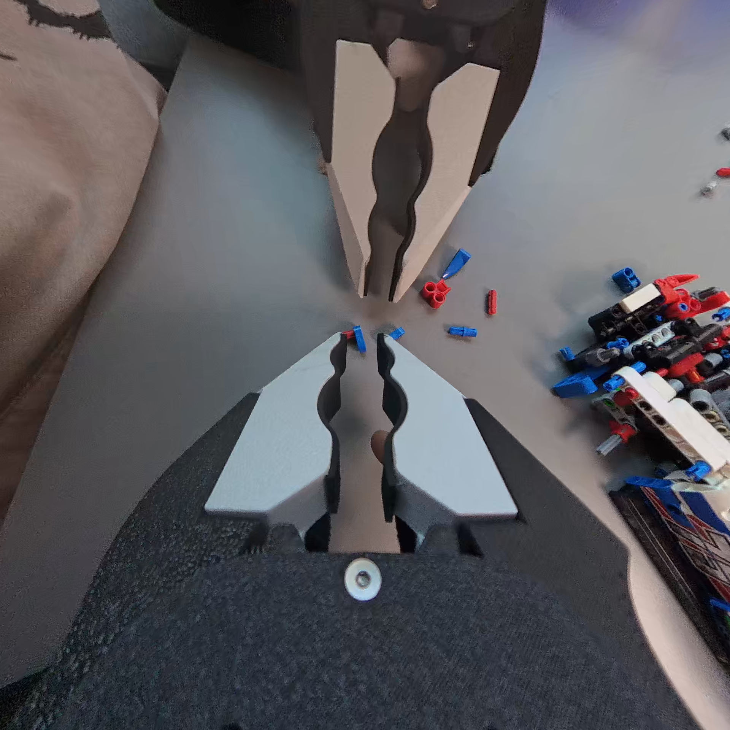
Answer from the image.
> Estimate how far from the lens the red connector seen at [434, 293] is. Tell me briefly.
The depth of the red connector seen at [434, 293] is 0.179 metres.
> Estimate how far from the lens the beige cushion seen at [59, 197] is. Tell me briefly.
The depth of the beige cushion seen at [59, 197] is 0.145 metres.
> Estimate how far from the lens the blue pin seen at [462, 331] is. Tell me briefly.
The depth of the blue pin seen at [462, 331] is 0.179 metres.
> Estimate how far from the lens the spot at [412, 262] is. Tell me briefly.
The depth of the spot at [412, 262] is 0.154 metres.
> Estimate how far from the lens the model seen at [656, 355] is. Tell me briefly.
The depth of the model seen at [656, 355] is 0.162 metres.
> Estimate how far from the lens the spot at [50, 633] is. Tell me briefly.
The depth of the spot at [50, 633] is 0.130 metres.
